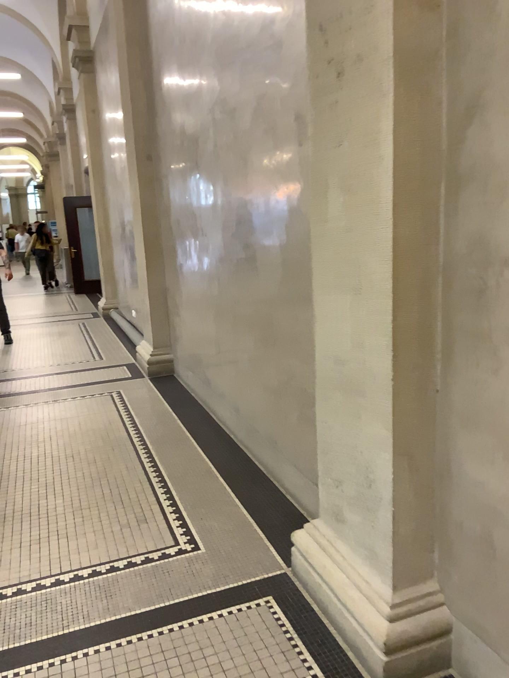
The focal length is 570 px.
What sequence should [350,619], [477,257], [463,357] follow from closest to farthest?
1. [477,257]
2. [463,357]
3. [350,619]

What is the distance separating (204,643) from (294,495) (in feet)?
3.59

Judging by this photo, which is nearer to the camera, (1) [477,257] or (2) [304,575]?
(1) [477,257]

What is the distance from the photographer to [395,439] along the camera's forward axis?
1817mm

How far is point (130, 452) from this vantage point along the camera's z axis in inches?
152

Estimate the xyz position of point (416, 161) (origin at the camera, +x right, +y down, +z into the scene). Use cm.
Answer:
(47, -51, 166)

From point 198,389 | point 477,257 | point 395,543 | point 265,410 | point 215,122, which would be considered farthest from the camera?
point 198,389

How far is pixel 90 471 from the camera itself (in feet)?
11.8

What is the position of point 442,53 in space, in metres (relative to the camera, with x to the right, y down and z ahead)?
(0.53, -0.81, 1.61)

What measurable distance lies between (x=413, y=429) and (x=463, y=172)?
0.80 metres

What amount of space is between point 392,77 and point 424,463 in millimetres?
1197

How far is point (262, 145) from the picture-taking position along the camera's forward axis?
9.69 feet

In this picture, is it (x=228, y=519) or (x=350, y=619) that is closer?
(x=350, y=619)

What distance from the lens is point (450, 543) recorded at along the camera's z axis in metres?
1.87

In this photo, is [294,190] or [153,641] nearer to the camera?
[153,641]

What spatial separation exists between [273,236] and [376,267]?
1.29 m

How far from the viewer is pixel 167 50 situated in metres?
4.46

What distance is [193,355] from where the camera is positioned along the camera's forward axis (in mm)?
4949

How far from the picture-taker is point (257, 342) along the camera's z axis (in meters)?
3.37

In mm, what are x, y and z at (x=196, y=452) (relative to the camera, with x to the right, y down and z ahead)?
(-403, 786, 3838)

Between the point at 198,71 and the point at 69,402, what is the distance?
9.57 ft

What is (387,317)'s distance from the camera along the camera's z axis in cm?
174

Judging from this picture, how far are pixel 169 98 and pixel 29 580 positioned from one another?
3.63m
